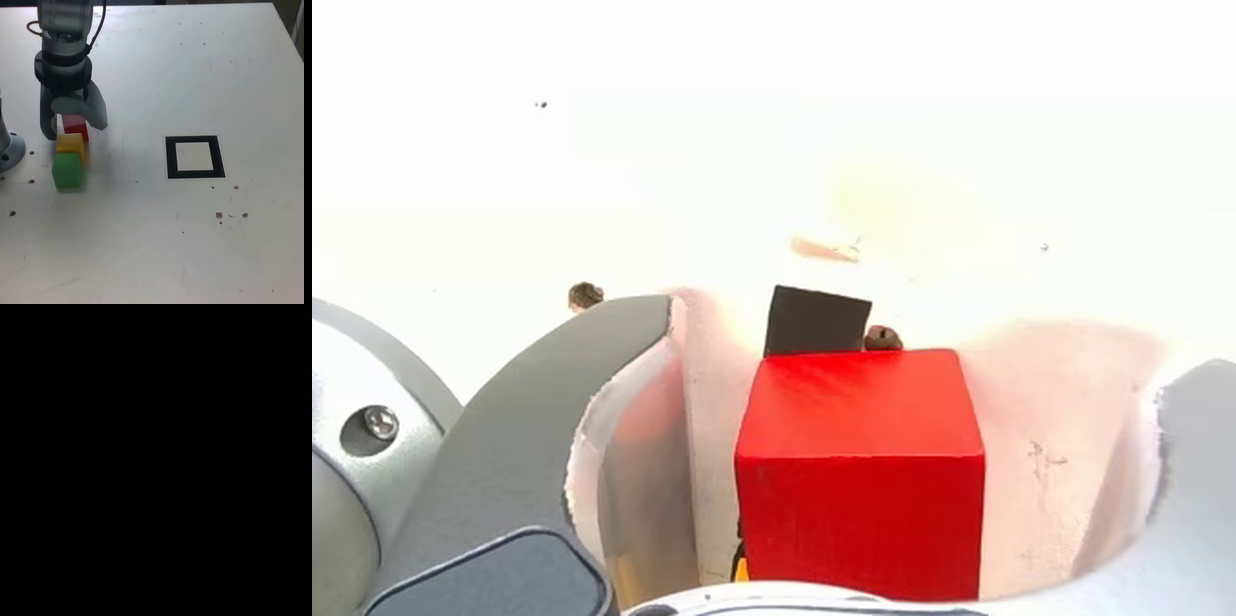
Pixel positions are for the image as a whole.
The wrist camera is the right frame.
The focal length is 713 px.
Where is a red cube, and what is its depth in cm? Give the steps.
Location: (862, 475)
Edge pixels: (737, 475), (984, 475)
Size in pixels = 984 - 737 = 247 px
Real size ≈ 3.9 cm
Depth = focal length * real size / size in pixels = 713 * 3.9 / 247 = 11.3 cm
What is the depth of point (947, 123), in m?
0.127
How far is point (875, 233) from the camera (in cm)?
13.8
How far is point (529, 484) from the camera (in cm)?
8.0
